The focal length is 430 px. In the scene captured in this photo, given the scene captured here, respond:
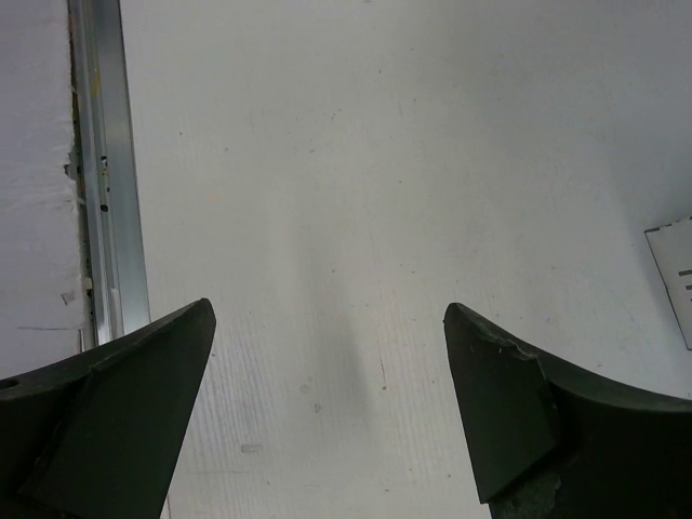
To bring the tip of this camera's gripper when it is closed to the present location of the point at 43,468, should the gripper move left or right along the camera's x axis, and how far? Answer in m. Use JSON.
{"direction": "left", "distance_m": 0.042}

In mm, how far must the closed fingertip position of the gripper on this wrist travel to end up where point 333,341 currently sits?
154

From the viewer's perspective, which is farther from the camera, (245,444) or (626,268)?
(626,268)

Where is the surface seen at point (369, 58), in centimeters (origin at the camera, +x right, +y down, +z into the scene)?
(1.9, -16.9, 34.5)

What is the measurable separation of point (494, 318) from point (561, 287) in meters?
0.058

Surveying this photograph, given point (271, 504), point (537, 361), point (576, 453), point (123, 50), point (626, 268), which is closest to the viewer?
point (576, 453)

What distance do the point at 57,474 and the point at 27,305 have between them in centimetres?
28.2

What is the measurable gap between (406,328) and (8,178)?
31.2 cm

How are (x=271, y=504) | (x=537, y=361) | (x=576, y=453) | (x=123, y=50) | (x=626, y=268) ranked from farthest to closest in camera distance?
(x=123, y=50) → (x=626, y=268) → (x=271, y=504) → (x=537, y=361) → (x=576, y=453)

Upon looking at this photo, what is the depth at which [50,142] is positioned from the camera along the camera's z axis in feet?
1.035

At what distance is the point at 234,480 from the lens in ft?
0.913

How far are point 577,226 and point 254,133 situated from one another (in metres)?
0.260

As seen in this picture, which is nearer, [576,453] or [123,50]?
[576,453]

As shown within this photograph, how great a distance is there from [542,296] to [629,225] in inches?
3.72

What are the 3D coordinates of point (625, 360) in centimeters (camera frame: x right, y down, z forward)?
(20.4, 6.9, 30.6)

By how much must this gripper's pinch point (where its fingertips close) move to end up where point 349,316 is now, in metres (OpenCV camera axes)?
(0.009, 0.019, 0.154)

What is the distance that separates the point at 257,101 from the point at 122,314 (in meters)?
0.190

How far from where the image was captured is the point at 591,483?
65mm

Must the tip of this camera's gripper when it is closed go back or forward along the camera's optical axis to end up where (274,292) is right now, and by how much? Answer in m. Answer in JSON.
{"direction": "forward", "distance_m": 0.154}

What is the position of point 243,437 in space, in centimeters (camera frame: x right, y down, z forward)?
(-6.9, 11.5, 28.4)

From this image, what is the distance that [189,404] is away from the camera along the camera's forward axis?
12.9 centimetres

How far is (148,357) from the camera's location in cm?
10.0

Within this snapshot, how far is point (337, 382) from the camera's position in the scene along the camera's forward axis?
0.964 ft

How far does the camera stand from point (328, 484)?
28.1cm

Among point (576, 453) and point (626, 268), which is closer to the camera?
point (576, 453)

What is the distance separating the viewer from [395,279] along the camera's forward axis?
31.0cm

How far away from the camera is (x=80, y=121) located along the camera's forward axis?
12.83 inches
